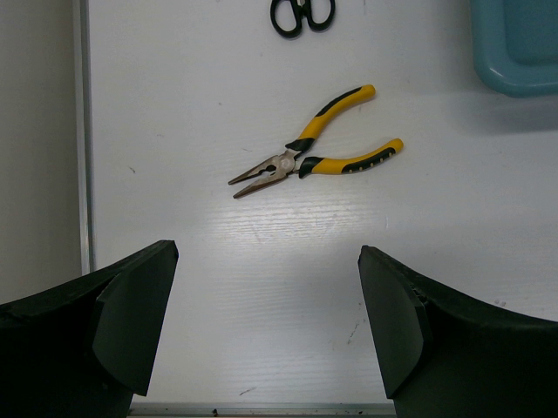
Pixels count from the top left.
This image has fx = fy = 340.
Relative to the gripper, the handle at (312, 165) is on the right.
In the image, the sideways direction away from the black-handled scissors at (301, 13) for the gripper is left.
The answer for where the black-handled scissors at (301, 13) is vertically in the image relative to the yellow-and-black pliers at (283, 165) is up.
